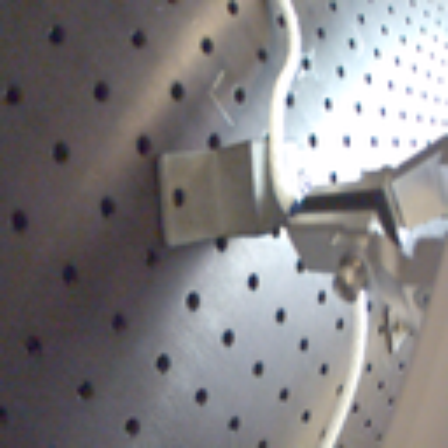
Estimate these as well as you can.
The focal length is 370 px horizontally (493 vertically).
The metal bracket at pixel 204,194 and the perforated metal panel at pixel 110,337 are 6.2 cm apart.
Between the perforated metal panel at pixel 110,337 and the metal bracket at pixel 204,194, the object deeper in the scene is the metal bracket.
